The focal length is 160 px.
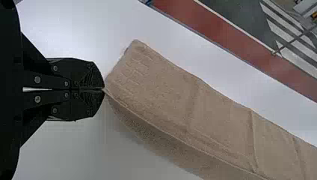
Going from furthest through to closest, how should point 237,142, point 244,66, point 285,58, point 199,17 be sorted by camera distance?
point 285,58, point 199,17, point 244,66, point 237,142

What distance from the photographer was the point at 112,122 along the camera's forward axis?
30.0 centimetres

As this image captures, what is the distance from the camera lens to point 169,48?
18.81 inches

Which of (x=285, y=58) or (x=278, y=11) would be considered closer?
(x=285, y=58)

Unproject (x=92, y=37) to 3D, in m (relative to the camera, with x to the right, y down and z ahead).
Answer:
(-0.154, -0.119, 0.374)

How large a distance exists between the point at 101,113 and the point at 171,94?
0.169 meters

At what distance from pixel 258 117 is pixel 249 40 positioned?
2983mm

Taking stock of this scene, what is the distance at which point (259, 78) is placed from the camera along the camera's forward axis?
63.3 centimetres

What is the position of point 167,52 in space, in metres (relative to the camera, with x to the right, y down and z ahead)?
(0.027, -0.105, 0.465)

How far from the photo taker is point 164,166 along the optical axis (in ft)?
0.992

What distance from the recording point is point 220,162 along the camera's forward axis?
353 millimetres

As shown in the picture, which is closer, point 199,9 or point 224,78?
point 224,78

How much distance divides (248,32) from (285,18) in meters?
3.242

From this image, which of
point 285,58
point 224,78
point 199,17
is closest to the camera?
point 224,78

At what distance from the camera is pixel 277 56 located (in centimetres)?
316.8

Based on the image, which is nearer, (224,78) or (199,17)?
(224,78)

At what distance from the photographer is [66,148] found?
24.9cm

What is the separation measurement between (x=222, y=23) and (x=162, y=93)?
2.905 meters

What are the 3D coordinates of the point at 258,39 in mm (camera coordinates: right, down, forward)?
(1998, -993, 3193)

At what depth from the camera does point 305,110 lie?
26.43 inches

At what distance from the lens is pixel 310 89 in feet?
9.975

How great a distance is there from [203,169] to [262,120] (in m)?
0.294

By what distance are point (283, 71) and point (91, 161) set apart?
360.3 cm
